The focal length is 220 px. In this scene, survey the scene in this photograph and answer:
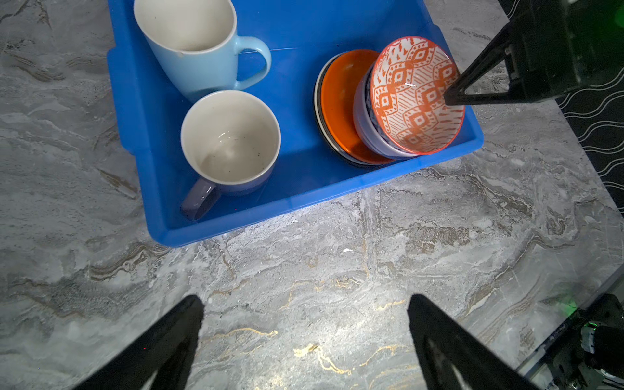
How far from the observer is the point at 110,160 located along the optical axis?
0.825 ft

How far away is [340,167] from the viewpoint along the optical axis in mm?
314

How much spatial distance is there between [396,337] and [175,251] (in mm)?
292

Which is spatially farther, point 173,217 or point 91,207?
point 91,207

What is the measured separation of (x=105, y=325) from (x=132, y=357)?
0.235 metres

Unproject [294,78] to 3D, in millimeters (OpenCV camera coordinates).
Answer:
(-19, -148, 329)

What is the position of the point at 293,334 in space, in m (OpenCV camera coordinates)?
(-0.016, 0.167, 0.256)

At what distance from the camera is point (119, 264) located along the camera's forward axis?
23.2cm

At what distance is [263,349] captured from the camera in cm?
24.6

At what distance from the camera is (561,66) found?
0.493 ft

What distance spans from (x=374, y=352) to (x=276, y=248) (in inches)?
6.83

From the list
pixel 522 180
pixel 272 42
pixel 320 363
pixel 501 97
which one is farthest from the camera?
pixel 522 180

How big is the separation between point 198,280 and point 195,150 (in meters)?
0.137

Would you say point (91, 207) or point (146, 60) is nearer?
point (146, 60)

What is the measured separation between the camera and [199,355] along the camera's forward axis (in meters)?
0.231

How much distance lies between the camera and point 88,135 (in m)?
0.252

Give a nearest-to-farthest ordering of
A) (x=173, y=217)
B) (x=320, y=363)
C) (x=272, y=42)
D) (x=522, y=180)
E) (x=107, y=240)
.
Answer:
(x=173, y=217), (x=107, y=240), (x=320, y=363), (x=272, y=42), (x=522, y=180)

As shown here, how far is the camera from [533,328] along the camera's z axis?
1.098ft

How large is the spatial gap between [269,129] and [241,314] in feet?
0.644

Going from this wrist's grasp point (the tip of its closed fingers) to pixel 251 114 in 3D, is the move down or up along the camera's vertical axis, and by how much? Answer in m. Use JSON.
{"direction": "up", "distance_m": 0.118}

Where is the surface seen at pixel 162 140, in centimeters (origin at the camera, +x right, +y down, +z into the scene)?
(-13.6, -3.7, 20.5)

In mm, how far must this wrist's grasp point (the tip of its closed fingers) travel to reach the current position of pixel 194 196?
143

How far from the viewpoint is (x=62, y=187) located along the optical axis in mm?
235

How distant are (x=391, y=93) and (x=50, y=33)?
1.383ft

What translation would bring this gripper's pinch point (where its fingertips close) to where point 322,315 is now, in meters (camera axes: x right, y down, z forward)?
(0.020, 0.101, 0.174)

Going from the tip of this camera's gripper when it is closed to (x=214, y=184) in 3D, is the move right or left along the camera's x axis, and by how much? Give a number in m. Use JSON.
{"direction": "left", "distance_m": 0.080}
